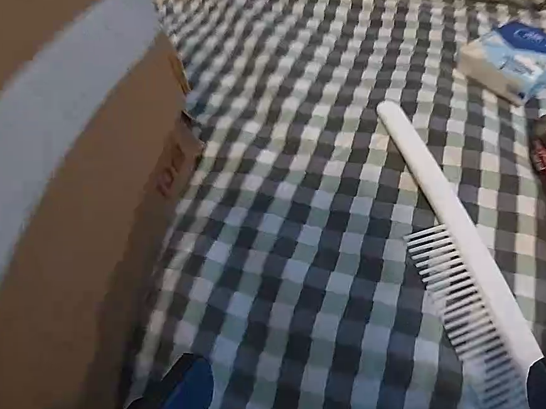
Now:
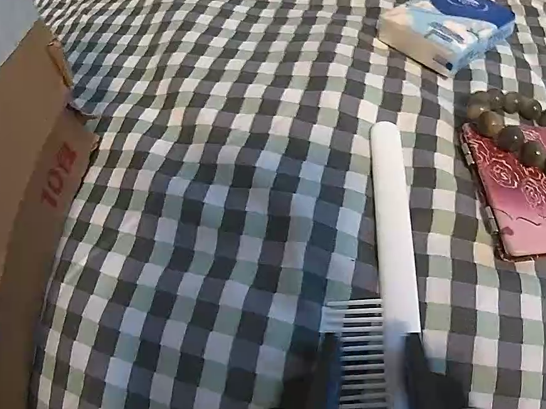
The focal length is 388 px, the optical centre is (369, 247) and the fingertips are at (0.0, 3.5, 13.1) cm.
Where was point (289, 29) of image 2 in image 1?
[376, 59]
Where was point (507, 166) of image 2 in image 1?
out of view
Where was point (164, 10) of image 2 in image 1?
[255, 36]
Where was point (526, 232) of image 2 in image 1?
out of view
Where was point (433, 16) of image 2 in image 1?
[504, 50]
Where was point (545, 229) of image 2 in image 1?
out of view
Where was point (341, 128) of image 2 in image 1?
[432, 143]
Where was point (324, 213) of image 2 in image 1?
[422, 217]
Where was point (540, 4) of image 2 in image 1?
out of view
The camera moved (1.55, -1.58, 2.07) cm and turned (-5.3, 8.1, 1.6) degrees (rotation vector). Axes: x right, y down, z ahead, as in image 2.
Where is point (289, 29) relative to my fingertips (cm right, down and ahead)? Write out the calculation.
In image 1: (376, 59)
Lens distortion: too large to triangulate
Depth: about 19.1 cm
Right of the camera: about -4.6 cm
Down from the camera: about -12.3 cm
Offset = (right, down, depth) - fingertips = (-4.6, -12.3, 19.1) - (0.0, 3.5, 13.1) = (-4.6, -15.8, 6.0) cm
Between the fingers? no
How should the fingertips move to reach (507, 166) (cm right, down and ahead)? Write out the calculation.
In image 1: out of view, so can't triangulate
Depth: about 15.5 cm
Right of the camera: about 5.9 cm
Down from the camera: about -3.5 cm
Offset = (right, down, depth) - fingertips = (5.9, -3.5, 15.5) - (0.0, 3.5, 13.1) = (5.9, -7.0, 2.4) cm
Between the fingers? no
